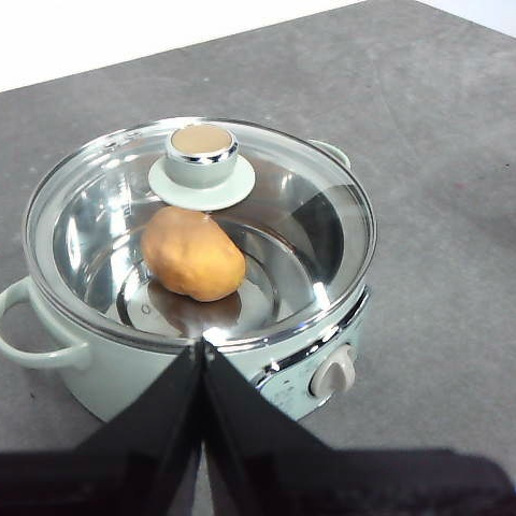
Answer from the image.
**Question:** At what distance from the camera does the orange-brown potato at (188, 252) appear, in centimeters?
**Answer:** 37.2 centimeters

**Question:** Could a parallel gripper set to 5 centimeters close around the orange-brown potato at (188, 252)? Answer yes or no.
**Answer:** no

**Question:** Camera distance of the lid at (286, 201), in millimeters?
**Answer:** 416 millimeters

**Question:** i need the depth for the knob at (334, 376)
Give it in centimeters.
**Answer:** 31.4 centimeters

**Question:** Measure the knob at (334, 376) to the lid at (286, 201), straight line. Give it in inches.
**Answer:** 6.4 inches

